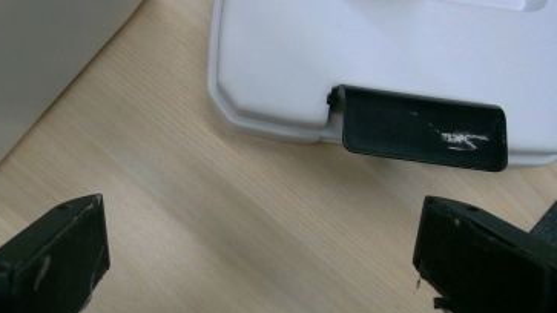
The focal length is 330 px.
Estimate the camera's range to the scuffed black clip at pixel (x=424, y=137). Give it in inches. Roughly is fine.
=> 5
